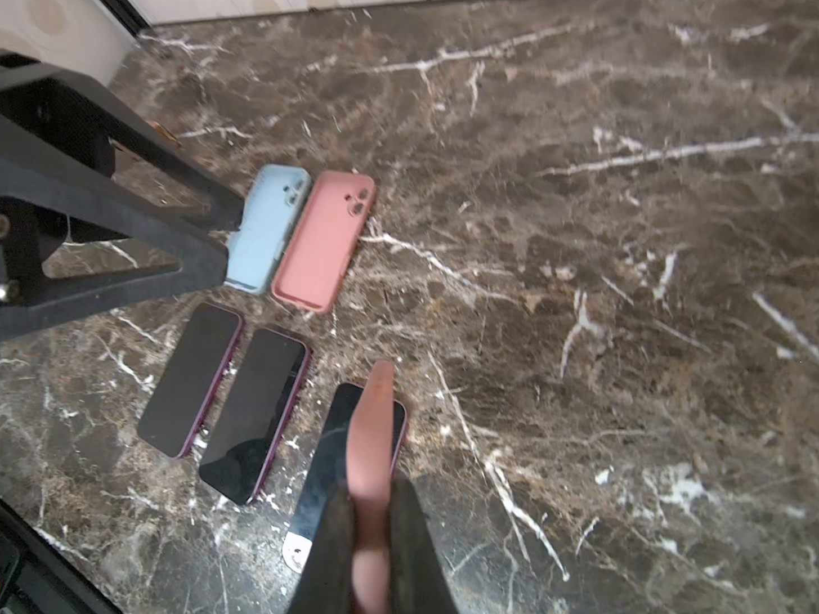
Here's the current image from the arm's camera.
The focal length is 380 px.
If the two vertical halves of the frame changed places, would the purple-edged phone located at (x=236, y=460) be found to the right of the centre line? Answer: Yes.
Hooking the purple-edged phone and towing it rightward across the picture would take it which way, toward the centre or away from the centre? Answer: Toward the centre.
